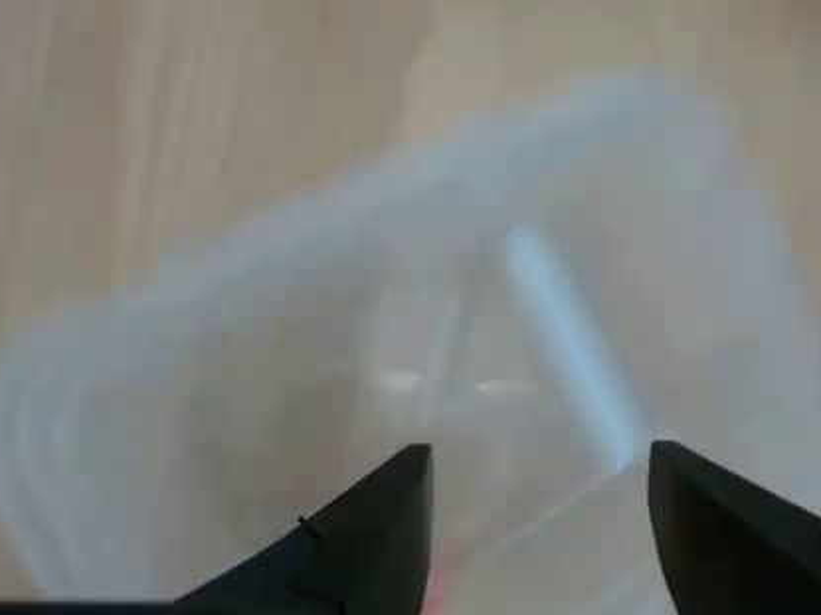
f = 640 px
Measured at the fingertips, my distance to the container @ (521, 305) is 11 centimeters.
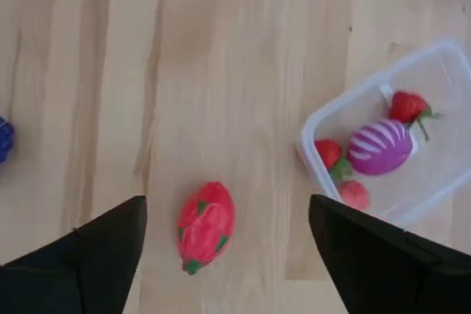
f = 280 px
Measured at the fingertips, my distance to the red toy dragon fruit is 11 centimeters.
